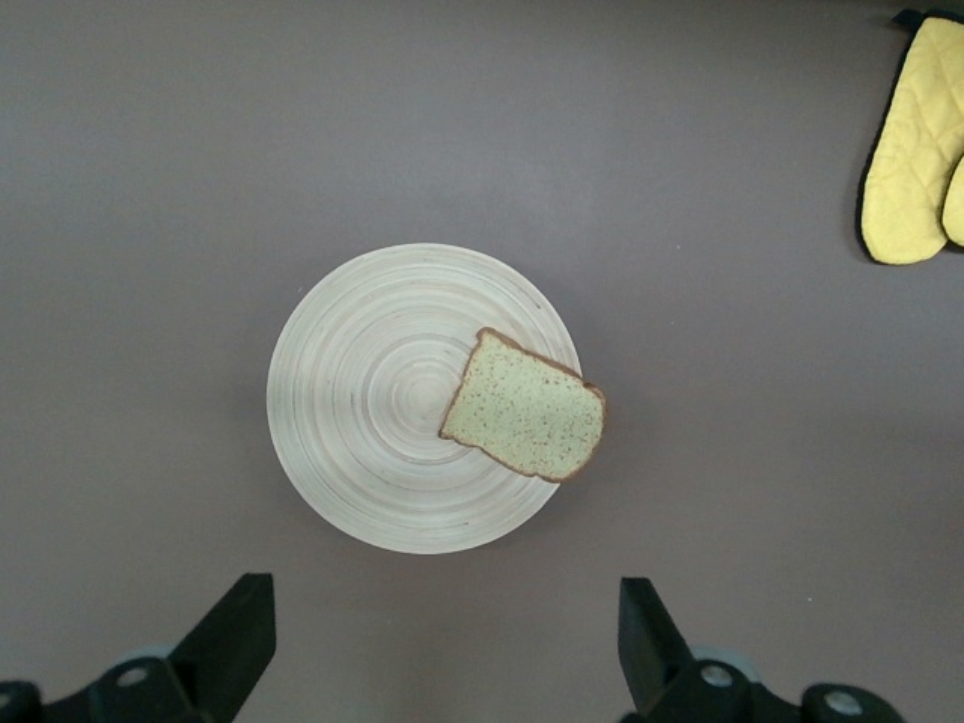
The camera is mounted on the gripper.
please estimate depth for the bread -> The bread sits about 54.7cm away.
Given the gripper's current pointing direction, how far ahead of the fingertips is the plate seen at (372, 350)? -> Approx. 40.9cm.
Give the two-axis move, ignoring depth, that centers the gripper on the plate. -> Roughly 10.1cm left and 4.4cm up.
How far does the bread sit to either side of the jaws? -> That's 4.1cm right.
